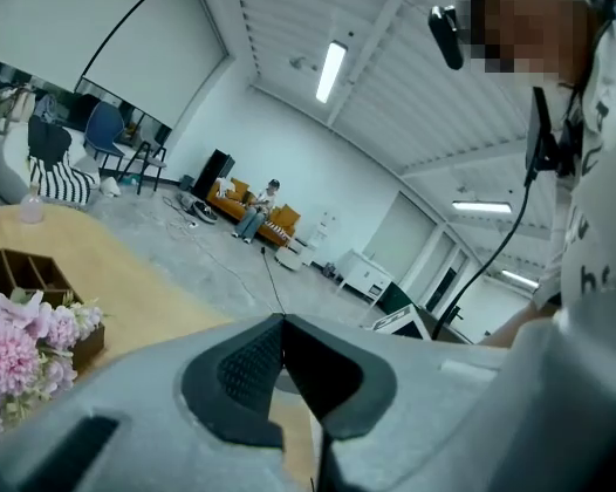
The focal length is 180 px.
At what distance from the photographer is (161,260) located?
106.7 centimetres

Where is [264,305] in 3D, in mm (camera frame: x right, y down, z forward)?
(-384, 539, 1525)

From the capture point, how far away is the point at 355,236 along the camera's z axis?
400.7 cm

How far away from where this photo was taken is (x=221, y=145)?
3.158 meters

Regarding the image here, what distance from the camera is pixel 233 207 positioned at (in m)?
2.922

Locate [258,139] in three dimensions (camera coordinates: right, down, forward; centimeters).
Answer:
(-103.1, -227.3, 325.1)

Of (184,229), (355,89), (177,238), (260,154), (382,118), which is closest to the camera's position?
(177,238)

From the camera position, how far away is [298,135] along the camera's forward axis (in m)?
3.338

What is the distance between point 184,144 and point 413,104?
3.735 metres

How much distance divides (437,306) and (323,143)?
5696mm

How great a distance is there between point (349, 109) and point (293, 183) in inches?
72.23

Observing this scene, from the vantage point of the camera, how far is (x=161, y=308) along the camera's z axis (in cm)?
35.3

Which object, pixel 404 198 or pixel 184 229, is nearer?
pixel 184 229

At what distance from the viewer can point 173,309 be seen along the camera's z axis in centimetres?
38.1

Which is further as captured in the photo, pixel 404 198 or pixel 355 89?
pixel 404 198

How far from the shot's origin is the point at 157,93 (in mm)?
1312

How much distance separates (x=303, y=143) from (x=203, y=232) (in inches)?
110.31

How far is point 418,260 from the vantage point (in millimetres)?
4365

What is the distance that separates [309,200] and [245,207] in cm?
139.4

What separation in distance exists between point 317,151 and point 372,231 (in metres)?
2.197

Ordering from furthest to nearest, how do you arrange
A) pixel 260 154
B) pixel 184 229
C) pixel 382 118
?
pixel 260 154 > pixel 382 118 > pixel 184 229

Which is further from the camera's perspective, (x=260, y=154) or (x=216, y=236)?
(x=260, y=154)

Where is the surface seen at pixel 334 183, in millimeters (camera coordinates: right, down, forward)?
(593, -1350, 3671)
